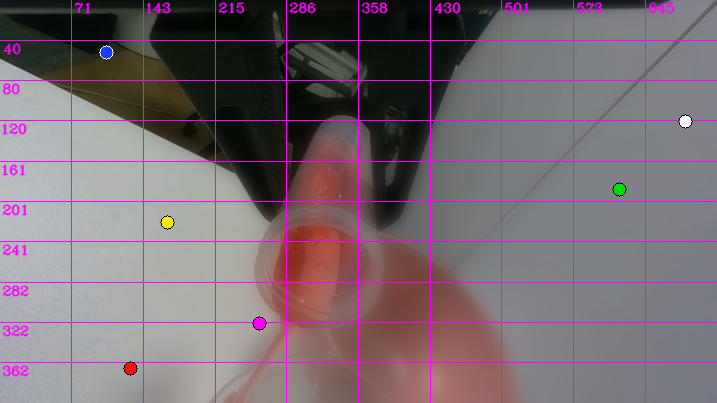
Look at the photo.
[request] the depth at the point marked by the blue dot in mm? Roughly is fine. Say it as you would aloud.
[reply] two thousand three hundred eighteen millimetres
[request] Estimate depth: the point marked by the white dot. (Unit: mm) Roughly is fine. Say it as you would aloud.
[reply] two hundred eighty-one millimetres
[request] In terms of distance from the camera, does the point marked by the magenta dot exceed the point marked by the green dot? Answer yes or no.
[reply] no
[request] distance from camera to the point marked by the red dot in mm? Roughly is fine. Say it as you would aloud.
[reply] one hundred eighty-seven millimetres
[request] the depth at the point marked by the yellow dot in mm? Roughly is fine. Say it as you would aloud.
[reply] two hundred seventy-three millimetres
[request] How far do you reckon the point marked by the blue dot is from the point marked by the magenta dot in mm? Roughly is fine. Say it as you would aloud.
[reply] two thousand eight hundred seventeen millimetres
